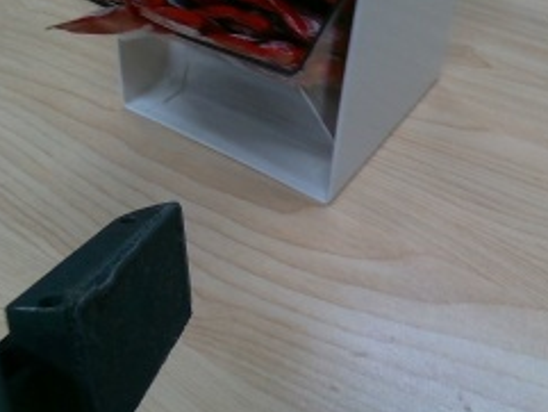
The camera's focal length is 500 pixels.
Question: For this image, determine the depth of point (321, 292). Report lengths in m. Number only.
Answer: 0.204

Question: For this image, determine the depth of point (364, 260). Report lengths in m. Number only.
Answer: 0.212

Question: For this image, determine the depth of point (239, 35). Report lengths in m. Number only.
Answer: 0.169

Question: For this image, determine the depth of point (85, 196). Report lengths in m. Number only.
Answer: 0.251

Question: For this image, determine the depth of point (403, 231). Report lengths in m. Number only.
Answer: 0.220

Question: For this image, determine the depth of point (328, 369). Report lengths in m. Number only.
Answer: 0.182

